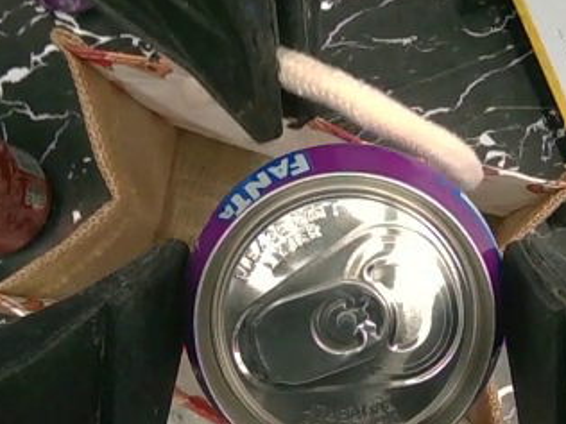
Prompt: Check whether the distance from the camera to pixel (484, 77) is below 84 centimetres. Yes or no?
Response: yes

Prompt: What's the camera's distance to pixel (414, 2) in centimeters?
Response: 43.1

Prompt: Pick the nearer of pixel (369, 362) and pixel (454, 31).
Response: pixel (369, 362)

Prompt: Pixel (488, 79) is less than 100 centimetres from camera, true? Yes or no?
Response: yes

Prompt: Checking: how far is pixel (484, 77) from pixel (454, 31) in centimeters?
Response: 3.5

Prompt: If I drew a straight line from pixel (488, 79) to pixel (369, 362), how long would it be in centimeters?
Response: 33.2

